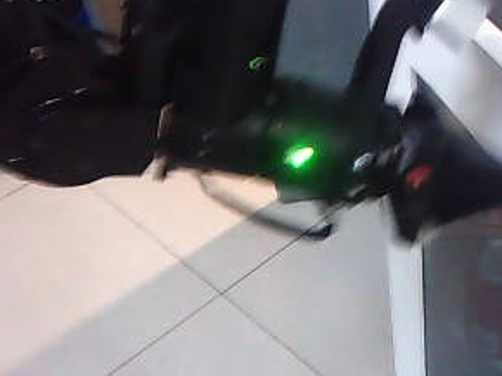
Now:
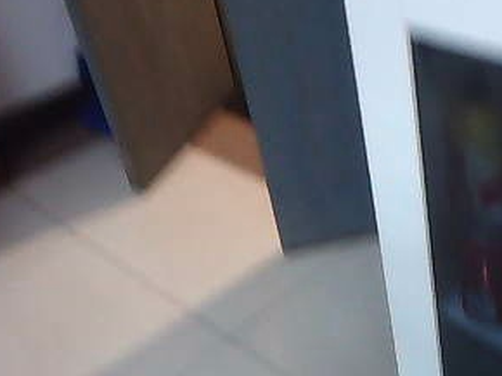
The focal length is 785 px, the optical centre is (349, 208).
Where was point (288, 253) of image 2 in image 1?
[286, 205]
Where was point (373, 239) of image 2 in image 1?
hidden
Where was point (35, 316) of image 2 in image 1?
[22, 255]
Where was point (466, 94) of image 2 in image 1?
hidden
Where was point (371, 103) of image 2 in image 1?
hidden
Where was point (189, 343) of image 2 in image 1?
[181, 296]
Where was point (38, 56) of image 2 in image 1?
out of view
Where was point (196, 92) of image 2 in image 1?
hidden
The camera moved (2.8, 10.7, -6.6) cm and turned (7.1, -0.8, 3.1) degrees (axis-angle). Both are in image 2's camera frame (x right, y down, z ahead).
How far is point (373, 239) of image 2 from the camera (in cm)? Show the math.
Match in image 1: hidden, so can't triangulate
Depth by eye ≈ 176.2 cm
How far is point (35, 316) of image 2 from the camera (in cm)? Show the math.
Match in image 1: (22, 255)
Lens distortion: small
Without the rotation = (22, 255) rotated by (-7.1, 0.8, -3.1) degrees = (35, 371)
Disparity in y = 371 − 316 = 55 px
Pixels from centre = 371 − 208 = 163 px
Depth = (focal length × move down − pixels from centre × move ahead) / disparity = (785 × 10.7 − 163 × (-6.6)) / 55 = (8399.5 − (-1075.8)) / 55 = 9475.3 / 55 = 172.3 cm
